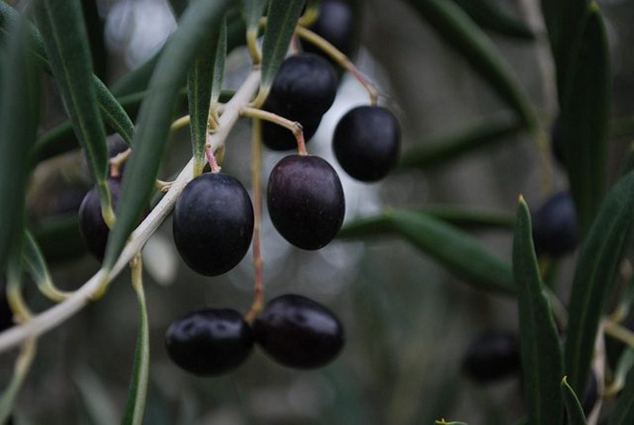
Q: How far does the olive fruit stem at pixel (256, 222) extend at its longest (inches)?
A: ~1.6in.
Q: What would you say the width of the ripe olive at pixel (213, 223) is (inches)?
A: ~0.5in.
Q: Grasp planning: width of the dark green leaf at pixel (588, 118) (inches)?
A: ~0.4in.
